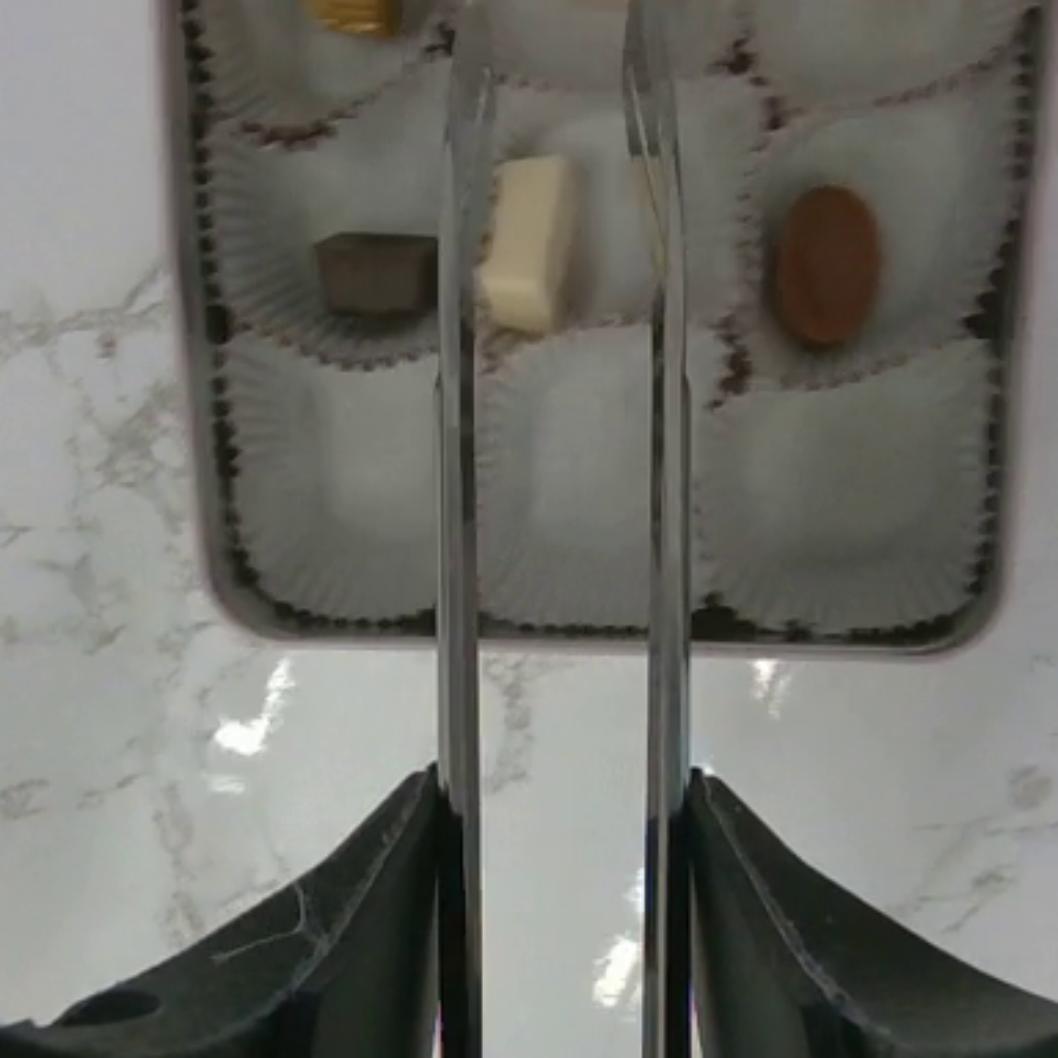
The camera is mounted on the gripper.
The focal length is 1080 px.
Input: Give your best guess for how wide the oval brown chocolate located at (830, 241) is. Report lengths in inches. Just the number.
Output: 1
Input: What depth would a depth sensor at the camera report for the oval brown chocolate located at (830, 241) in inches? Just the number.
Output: 10
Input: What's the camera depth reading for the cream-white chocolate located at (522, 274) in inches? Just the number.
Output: 9
